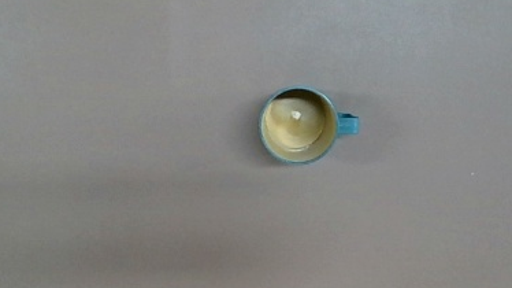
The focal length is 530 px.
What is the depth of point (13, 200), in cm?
67.0
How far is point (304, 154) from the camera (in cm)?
64.3
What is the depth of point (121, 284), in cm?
68.9
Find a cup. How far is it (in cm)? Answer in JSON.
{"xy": [300, 121], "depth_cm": 64.3}
